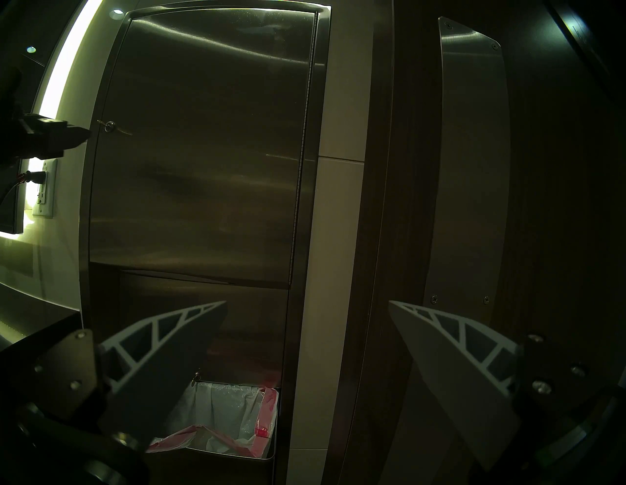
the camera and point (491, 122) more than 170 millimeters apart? yep
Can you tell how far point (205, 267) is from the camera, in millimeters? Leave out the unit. 397
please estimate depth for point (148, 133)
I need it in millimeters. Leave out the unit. 377
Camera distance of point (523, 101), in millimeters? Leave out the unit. 322
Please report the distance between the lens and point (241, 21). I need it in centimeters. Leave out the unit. 35.6
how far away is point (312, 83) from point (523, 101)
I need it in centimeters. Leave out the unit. 36.5
